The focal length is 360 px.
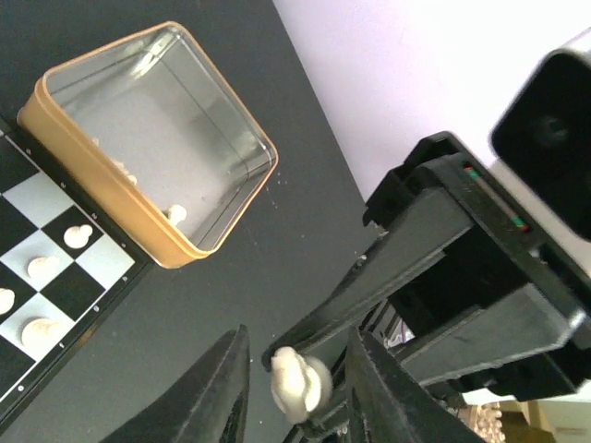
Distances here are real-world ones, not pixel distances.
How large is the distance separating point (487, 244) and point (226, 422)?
0.096 m

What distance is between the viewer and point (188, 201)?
0.376m

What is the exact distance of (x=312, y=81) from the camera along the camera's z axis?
2.396ft

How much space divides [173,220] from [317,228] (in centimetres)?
25.8

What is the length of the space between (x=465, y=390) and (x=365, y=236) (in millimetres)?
515

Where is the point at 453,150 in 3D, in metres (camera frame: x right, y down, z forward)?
(0.062, -0.028, 0.142)

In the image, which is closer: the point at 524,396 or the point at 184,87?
the point at 524,396

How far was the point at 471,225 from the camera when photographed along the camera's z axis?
120 millimetres

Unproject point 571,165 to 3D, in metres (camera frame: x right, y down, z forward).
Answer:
(0.074, -0.015, 0.096)

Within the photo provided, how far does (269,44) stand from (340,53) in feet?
0.511

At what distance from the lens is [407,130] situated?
67.0cm

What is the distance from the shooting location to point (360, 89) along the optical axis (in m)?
0.688

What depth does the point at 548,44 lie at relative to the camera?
530mm

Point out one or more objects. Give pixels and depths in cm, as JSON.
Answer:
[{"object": "gold-rimmed tin", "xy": [102, 197], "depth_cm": 29.0}]

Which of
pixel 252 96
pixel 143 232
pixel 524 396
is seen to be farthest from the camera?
pixel 252 96

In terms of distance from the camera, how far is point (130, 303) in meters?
0.301

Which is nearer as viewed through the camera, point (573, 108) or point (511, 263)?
point (573, 108)

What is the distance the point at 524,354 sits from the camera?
0.107 metres
